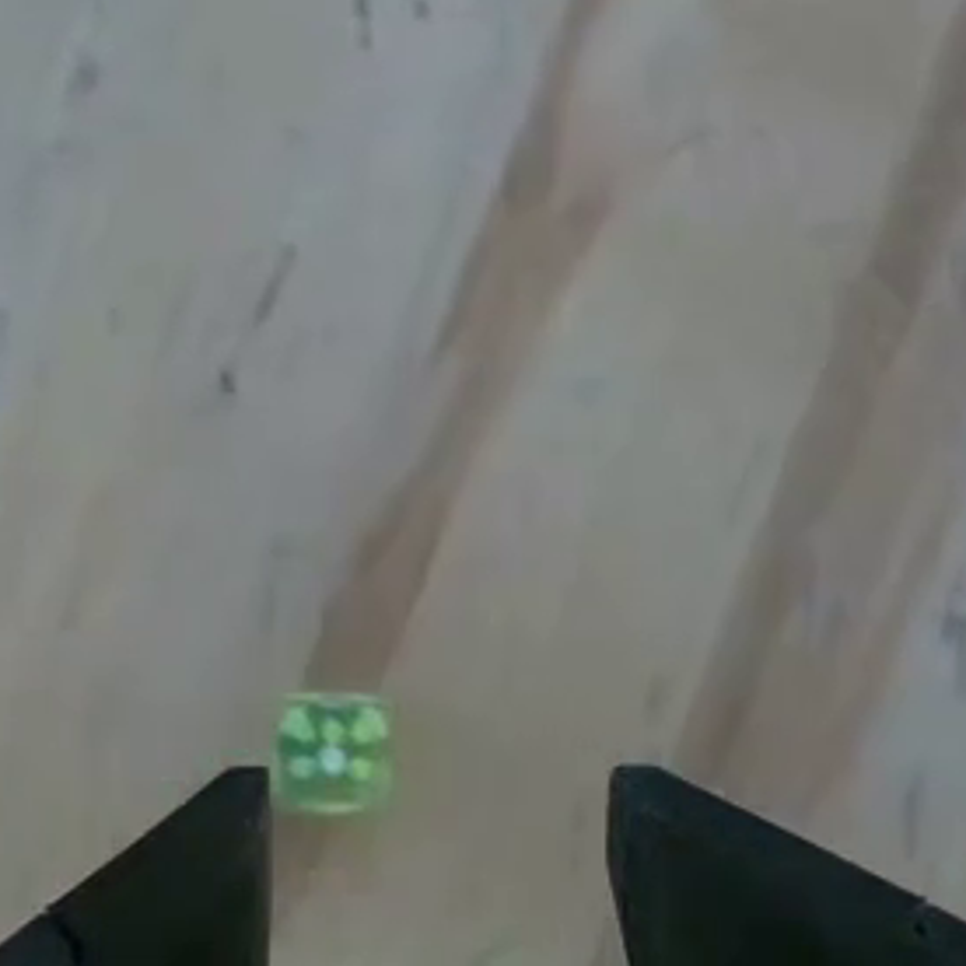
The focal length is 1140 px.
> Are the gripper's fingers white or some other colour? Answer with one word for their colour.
Black
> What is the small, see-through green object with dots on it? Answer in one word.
Die
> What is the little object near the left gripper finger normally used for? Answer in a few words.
Rolling random numbers in games
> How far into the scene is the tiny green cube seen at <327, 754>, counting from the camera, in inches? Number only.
5.6
